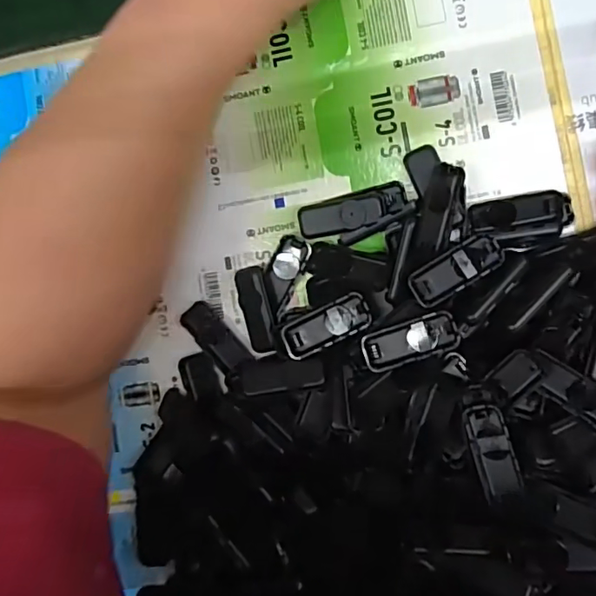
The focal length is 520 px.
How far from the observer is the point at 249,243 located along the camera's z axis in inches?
11.38

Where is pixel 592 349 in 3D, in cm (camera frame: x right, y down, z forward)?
(13.7, 2.4, 23.5)

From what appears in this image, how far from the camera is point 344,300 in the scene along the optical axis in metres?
0.27

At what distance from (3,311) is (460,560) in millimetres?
231

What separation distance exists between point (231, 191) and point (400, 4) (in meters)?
0.14

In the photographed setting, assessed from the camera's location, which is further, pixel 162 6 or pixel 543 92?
pixel 543 92

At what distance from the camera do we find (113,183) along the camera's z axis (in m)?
0.21

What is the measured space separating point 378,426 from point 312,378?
0.132 ft

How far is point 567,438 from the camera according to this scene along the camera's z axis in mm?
238

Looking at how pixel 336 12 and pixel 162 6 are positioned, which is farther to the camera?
pixel 336 12

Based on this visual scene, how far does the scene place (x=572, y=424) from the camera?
237 mm

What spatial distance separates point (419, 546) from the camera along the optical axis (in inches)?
10.48

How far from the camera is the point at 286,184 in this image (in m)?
0.28

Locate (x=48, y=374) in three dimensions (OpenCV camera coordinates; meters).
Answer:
(-0.097, 0.028, 0.224)

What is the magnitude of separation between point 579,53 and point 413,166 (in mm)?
102

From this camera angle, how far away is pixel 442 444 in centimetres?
25.9

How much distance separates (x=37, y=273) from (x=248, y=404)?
0.13m

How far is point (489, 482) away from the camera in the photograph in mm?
243

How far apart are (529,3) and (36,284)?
26.2 cm

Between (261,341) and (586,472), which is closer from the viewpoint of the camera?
(586,472)

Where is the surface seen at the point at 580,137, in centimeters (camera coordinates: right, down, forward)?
(14.4, -8.1, 24.0)
